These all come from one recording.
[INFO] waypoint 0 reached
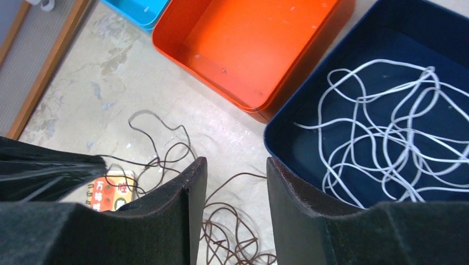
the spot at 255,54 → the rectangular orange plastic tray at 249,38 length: 24 mm
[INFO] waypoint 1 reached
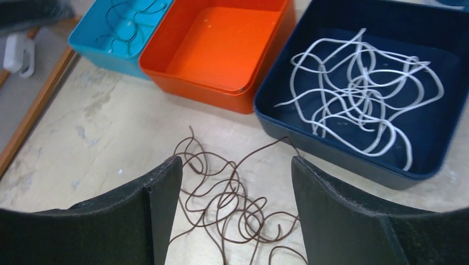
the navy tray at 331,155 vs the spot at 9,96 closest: The navy tray at 331,155
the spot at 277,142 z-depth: 304 mm
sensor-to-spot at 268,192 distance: 285 mm
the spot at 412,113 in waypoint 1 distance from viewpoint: 268 mm
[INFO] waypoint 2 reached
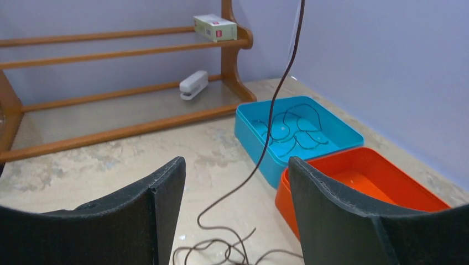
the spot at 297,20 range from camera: 738 mm
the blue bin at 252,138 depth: 430 mm
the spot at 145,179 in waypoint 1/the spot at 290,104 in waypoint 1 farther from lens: The spot at 290,104 in waypoint 1
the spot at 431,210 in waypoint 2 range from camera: 329 mm
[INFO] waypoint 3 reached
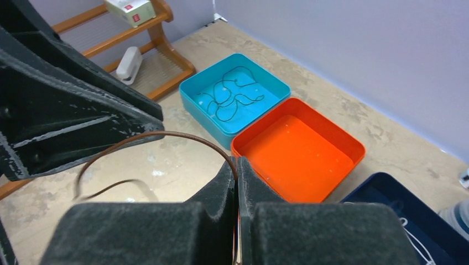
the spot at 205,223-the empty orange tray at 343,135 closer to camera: The spot at 205,223
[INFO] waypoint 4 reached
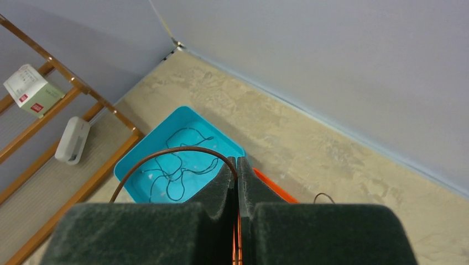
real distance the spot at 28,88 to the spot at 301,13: 433 mm
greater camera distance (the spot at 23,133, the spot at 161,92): The spot at 161,92
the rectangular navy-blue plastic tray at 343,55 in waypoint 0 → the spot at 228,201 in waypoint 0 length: 208 mm
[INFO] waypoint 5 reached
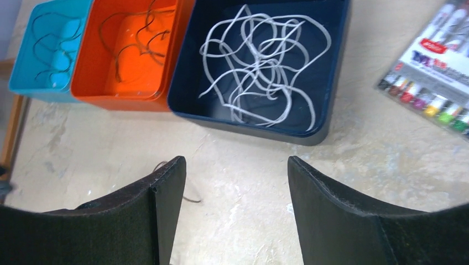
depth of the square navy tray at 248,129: 260 mm
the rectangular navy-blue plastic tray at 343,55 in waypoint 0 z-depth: 249 mm
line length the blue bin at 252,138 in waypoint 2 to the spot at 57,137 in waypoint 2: 362 mm
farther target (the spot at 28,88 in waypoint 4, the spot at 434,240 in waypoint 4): The spot at 28,88 in waypoint 4
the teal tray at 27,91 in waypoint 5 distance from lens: 421 mm
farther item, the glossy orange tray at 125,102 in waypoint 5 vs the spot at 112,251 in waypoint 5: The glossy orange tray at 125,102 in waypoint 5
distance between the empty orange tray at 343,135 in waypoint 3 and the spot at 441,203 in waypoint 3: 208 mm
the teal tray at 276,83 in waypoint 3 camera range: 541 mm
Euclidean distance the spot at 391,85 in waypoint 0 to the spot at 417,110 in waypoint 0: 35 mm
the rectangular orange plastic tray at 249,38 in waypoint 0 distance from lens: 315 mm
